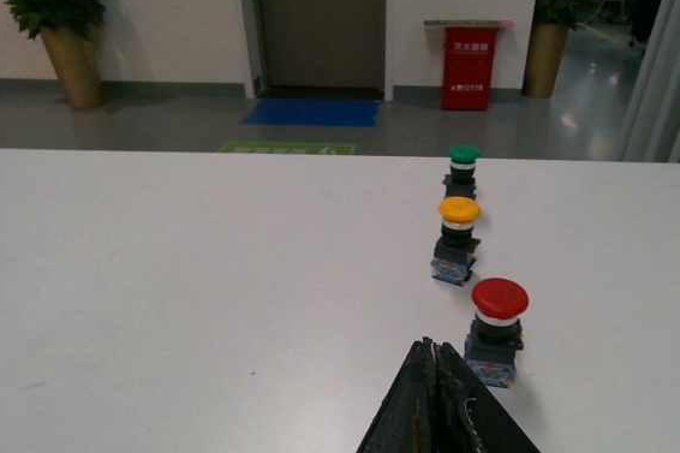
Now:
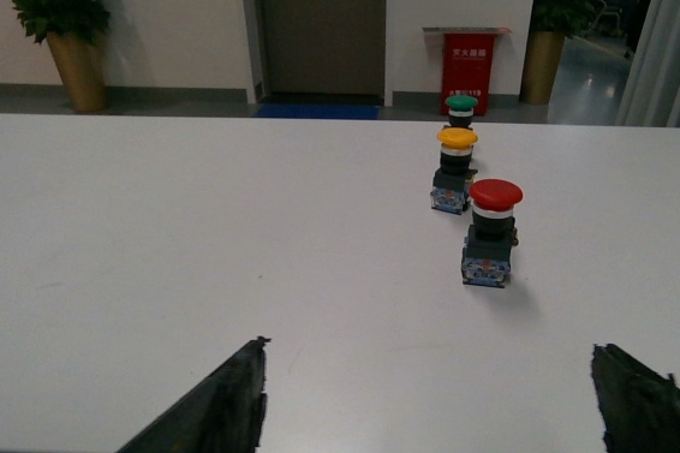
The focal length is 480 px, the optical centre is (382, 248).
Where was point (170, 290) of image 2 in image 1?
[157, 390]
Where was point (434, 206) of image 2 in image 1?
[434, 275]
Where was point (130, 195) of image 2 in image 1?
[118, 258]
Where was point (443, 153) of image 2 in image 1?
[445, 226]
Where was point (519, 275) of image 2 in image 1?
[523, 370]
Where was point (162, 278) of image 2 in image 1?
[150, 373]
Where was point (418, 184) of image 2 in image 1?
[418, 242]
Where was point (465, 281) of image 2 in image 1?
hidden
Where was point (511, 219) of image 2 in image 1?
[515, 324]
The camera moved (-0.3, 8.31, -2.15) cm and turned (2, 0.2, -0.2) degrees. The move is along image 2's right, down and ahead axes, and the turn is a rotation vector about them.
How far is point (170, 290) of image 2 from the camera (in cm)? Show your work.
In image 1: (157, 390)
Lens distortion: small
Corrected for the turn = (157, 390) rotated by (-2, -0.2, 0.2) degrees = (152, 408)
Disparity in y = 408 - 290 = 118 px
Pixels from centre = 408 - 248 = 160 px
Depth = (focal length * move down - pixels from centre * move ahead) / disparity = (480 * 8.31 - 160 * (-2.15)) / 118 = (3988.8 - (-344)) / 118 = 4332.8 / 118 = 36.7 cm
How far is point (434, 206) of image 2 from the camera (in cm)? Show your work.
In image 1: (434, 275)
Lens distortion: small
Corrected for the turn = (434, 275) rotated by (-2, -0.2, 0.2) degrees = (432, 292)
Disparity in y = 292 - 206 = 86 px
Pixels from centre = 292 - 248 = 44 px
Depth = (focal length * move down - pixels from centre * move ahead) / disparity = (480 * 8.31 - 44 * (-2.15)) / 86 = (3988.8 - (-94.6)) / 86 = 4083.4 / 86 = 47.5 cm
